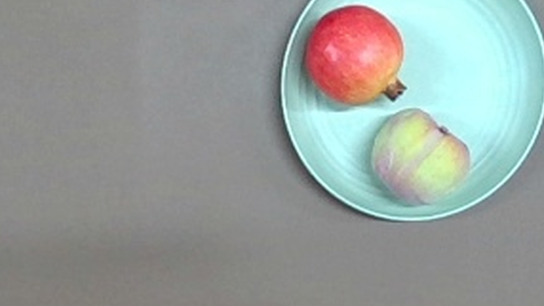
What width must the gripper clear to close on the red apple-like fruit at (356, 50)? -> 0.075 metres
What width must the gripper clear to close on the apple at (419, 160)? -> 0.076 metres
how far is the red apple-like fruit at (356, 50) from the green plate at (474, 69) in real life -> 0.126 metres
What's the camera depth reading for the green plate? -> 0.624 metres
